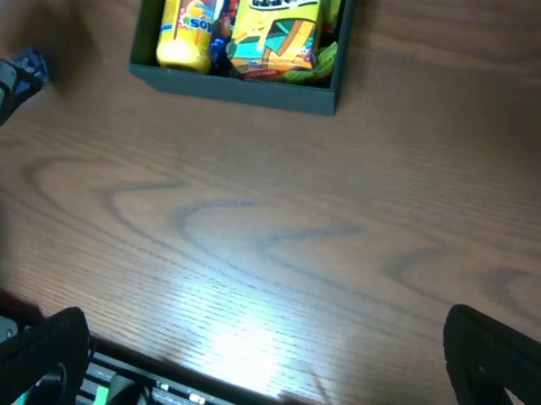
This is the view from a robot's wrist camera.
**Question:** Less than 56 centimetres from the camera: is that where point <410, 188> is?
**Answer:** Yes

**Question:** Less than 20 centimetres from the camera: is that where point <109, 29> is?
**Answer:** No

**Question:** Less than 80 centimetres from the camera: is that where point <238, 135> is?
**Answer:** Yes

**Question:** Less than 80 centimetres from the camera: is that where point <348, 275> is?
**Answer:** Yes

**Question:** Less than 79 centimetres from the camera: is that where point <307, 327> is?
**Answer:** Yes

